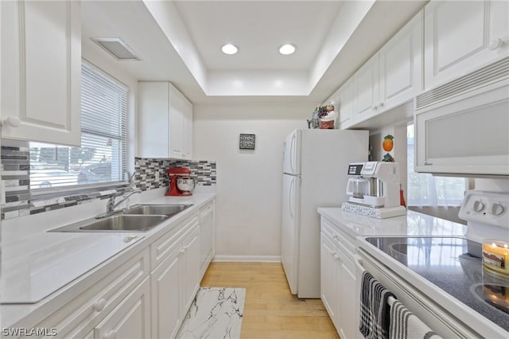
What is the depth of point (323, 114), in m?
2.424
